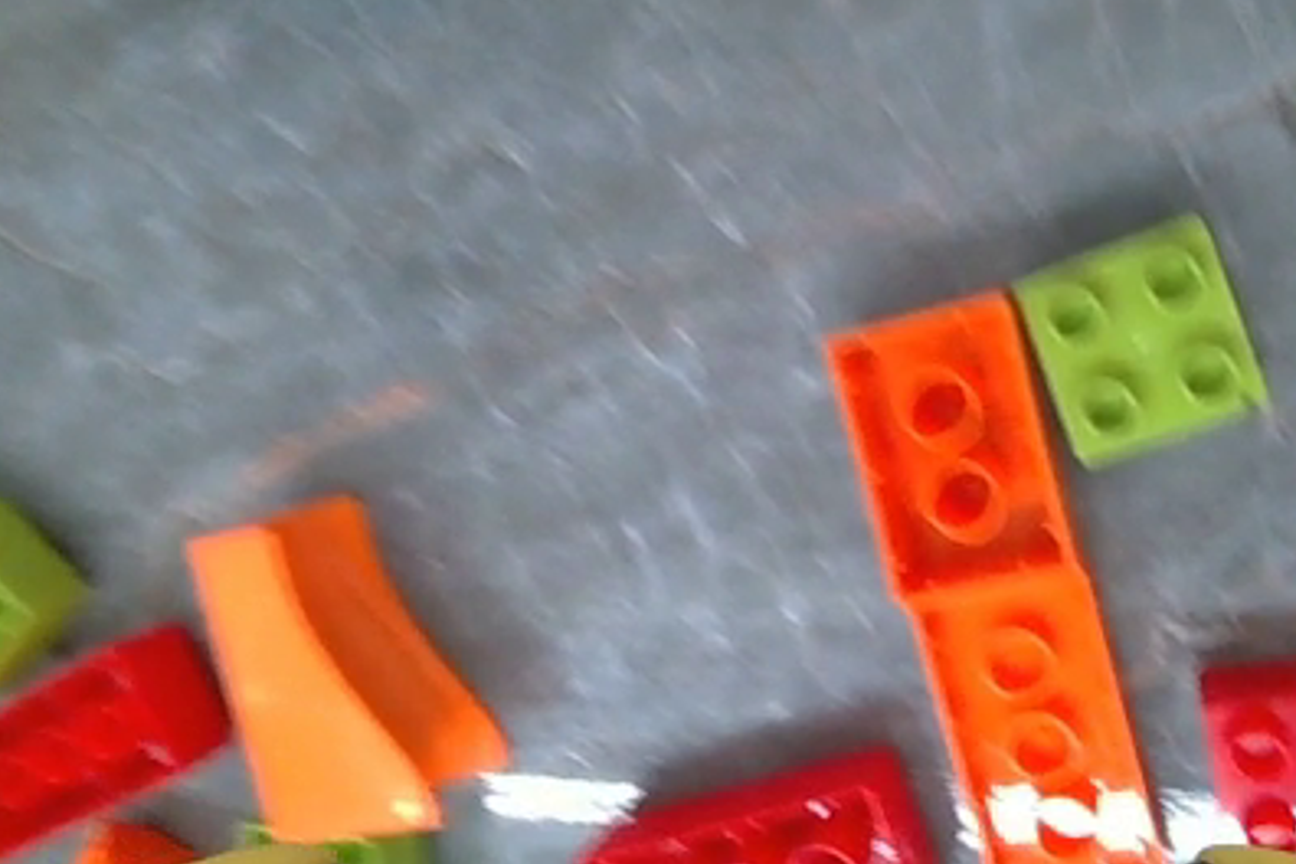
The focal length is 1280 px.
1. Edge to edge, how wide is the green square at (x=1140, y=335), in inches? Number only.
1.3
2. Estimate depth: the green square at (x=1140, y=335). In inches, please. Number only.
8.1
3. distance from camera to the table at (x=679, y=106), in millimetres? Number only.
242
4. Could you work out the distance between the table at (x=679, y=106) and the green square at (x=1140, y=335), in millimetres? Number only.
96
